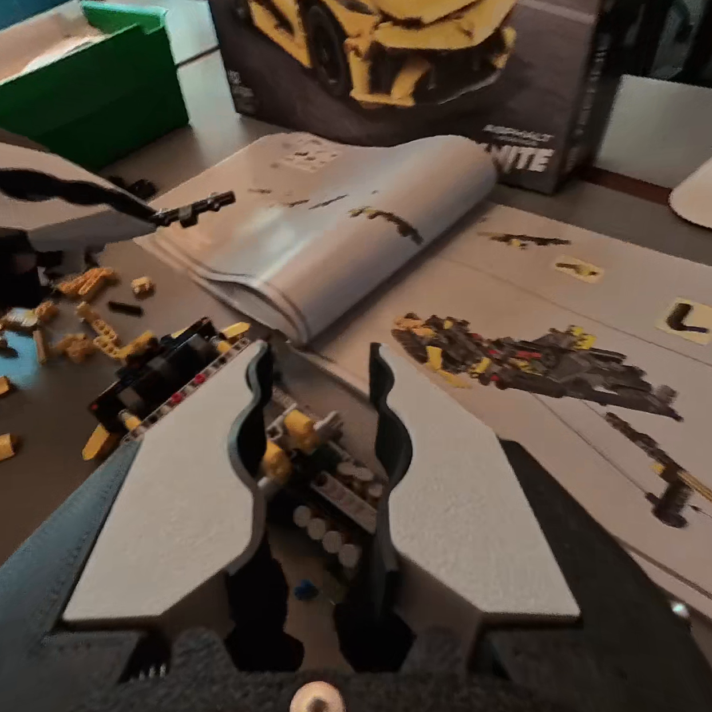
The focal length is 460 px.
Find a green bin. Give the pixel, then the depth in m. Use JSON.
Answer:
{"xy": [63, 83], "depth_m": 0.443}

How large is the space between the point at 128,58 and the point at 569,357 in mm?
505

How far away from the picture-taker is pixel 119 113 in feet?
1.628

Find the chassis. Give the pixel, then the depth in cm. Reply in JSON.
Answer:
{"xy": [312, 464], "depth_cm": 17.7}

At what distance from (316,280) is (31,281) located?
0.551 feet

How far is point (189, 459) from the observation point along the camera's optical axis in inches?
3.39

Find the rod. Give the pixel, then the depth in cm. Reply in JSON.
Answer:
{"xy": [196, 209], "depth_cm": 26.7}

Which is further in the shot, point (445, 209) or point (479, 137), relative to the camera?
point (479, 137)

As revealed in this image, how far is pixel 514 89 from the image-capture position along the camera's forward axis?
0.335m

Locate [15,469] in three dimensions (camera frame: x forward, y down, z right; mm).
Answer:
(251, 67, -199)

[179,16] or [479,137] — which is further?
[179,16]

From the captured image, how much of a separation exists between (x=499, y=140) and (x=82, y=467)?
35.8cm

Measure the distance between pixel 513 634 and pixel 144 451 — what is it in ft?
0.232

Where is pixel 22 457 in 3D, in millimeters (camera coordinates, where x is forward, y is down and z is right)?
(256, 61, -198)

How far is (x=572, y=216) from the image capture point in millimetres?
343

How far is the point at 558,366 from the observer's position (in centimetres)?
25.2

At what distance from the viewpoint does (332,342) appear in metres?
0.283

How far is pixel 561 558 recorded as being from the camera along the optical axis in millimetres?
70

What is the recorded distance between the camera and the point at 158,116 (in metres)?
0.531
